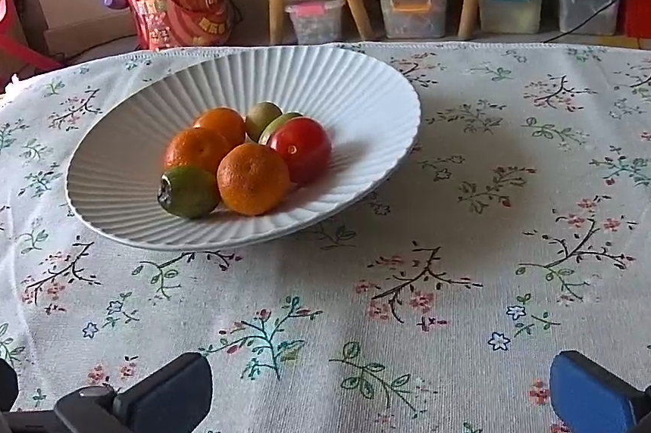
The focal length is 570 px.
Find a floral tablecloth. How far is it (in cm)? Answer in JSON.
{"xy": [613, 243], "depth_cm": 26.9}
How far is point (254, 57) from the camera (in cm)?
38.3
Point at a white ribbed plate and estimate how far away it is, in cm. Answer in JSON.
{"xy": [128, 152], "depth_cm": 32.7}
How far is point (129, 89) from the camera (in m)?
0.444
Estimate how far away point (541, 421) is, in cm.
20.0
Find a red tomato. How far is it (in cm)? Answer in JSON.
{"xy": [302, 148], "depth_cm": 28.3}
